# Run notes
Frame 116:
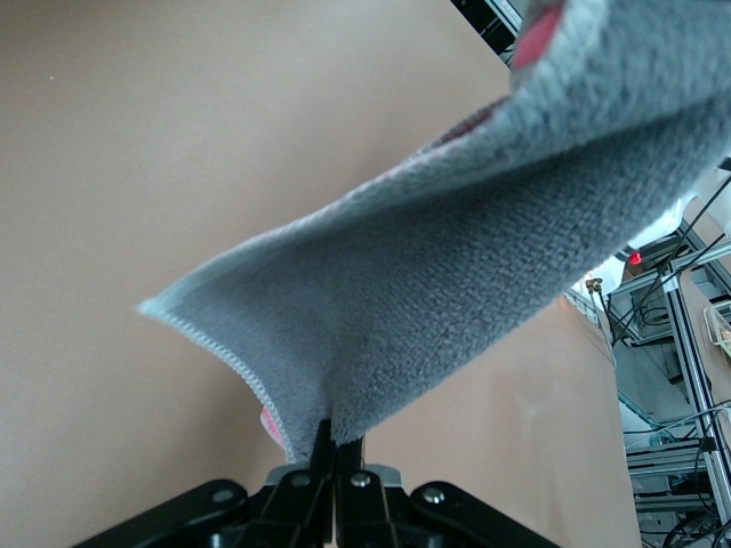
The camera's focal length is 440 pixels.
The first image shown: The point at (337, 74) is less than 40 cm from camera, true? No
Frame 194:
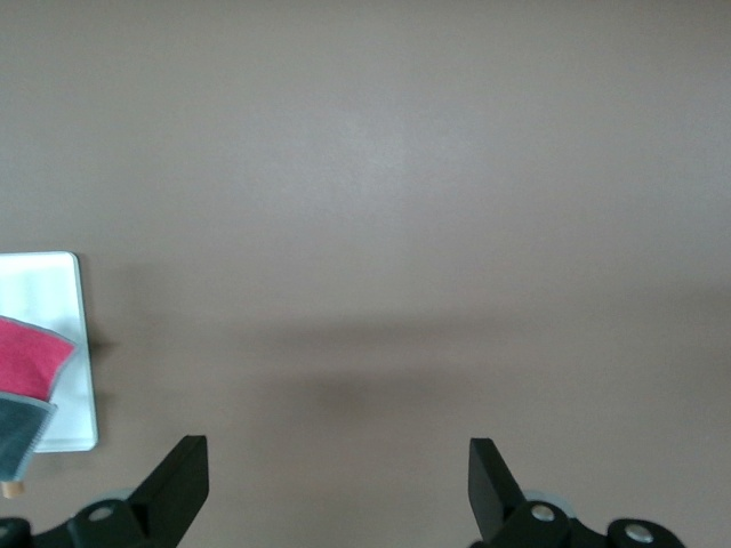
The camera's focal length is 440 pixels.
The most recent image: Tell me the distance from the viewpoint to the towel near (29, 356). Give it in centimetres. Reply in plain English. The depth of the towel near (29, 356) is 44.7 cm.
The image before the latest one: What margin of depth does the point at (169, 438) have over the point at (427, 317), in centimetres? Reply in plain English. The extra depth of the point at (169, 438) over the point at (427, 317) is 23.2 cm.
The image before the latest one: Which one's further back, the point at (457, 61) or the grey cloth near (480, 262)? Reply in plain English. Out of the point at (457, 61) and the grey cloth near (480, 262), the one further from the camera is the point at (457, 61).
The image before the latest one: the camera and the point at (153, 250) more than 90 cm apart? No
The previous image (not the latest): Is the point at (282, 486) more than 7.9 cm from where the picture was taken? Yes
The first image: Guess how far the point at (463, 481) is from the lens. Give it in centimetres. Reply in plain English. The point at (463, 481) appears at a camera distance of 57.3 cm.
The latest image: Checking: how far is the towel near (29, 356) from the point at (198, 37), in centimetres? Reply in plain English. A straight line from the towel near (29, 356) to the point at (198, 37) would be 38.4 cm long.
